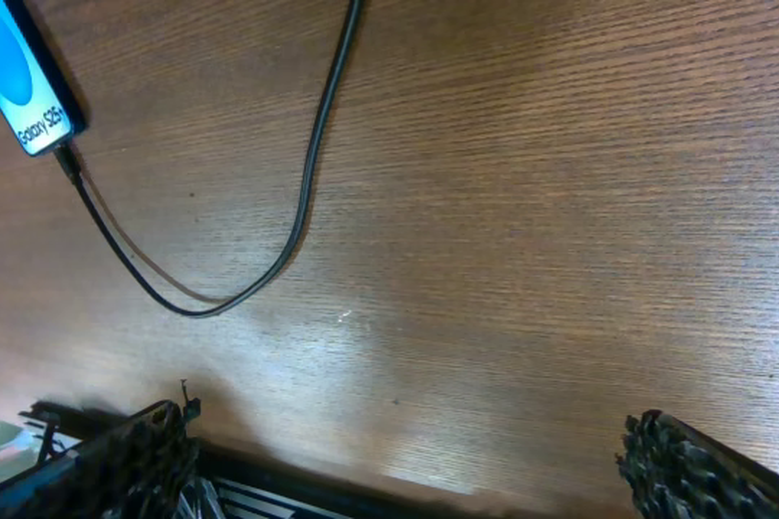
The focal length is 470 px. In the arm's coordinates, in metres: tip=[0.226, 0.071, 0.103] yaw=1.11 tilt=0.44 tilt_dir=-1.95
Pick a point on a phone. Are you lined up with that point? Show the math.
Phone: pixel (0, 36)
Spot straight below the gripper: (537, 229)
Error right in the picture ≈ -0.321 m
Error up in the picture ≈ 0.067 m
Picture right, in the arm's axes = (cos(yaw), sin(yaw)) = (cos(1.11), sin(1.11)) = (0.445, 0.896)
Picture up, in the arm's axes = (-sin(yaw), cos(yaw)) = (-0.896, 0.445)
Move = error right × picture right + error up × picture up = -0.321 × (0.445, 0.896) + 0.067 × (-0.896, 0.445) = (-0.203, -0.258) m
New position = tip + move = (0.226, 0.071) + (-0.203, -0.258) = (0.023, -0.187) m
Length of the move = √((-0.203)² + (-0.258)²) = 0.328 m
Lined up (within 0.02 m)? 0.328 ≥ 0.02, so no
